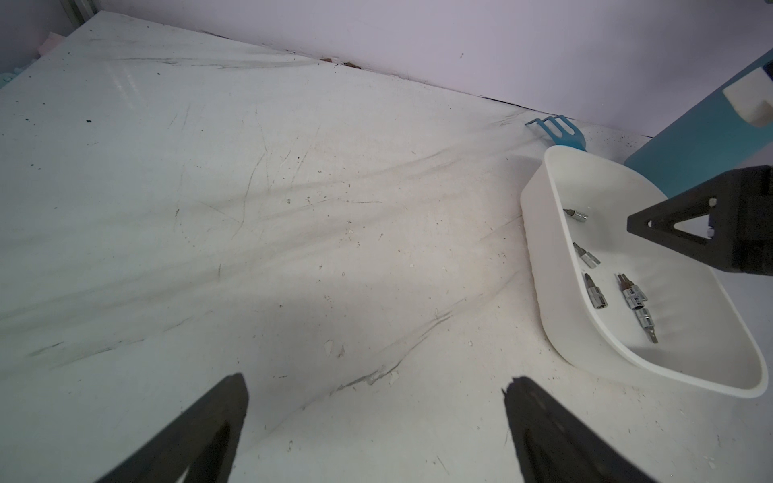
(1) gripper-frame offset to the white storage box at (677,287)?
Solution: 31.4 cm to the right, 8.6 cm down, 17.0 cm forward
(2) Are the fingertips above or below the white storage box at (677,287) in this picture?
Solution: below
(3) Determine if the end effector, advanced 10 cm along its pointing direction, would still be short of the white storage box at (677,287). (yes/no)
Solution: yes
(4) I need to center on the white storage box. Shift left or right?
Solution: right
